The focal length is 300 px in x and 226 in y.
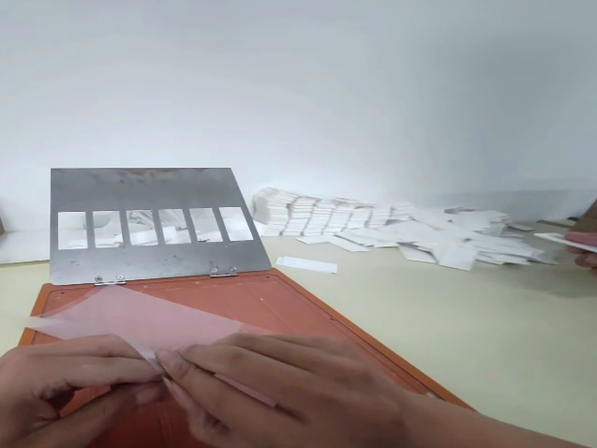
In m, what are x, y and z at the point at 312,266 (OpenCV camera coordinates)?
(0.021, 0.084, 0.483)

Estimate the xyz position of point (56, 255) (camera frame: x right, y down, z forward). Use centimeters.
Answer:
(-27.3, 4.2, 27.6)

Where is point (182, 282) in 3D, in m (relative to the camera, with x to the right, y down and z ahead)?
(-0.129, 0.092, 0.335)

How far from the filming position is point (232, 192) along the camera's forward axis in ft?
1.56

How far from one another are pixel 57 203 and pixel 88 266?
0.13 meters

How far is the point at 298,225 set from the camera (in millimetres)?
651

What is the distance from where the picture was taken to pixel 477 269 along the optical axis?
1.923 feet

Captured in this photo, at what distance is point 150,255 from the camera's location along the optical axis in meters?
0.34

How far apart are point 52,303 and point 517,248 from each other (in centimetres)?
72.8

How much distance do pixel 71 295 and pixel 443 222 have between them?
2.327 feet

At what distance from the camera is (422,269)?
546 mm

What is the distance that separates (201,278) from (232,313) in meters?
0.09

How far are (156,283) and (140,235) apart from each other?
16.1 centimetres

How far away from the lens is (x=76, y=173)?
1.203 ft

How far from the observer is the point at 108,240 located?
41.9 cm

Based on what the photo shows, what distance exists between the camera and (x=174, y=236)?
1.428ft

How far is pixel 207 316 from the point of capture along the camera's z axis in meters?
0.27

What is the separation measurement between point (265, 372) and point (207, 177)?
1.373 feet
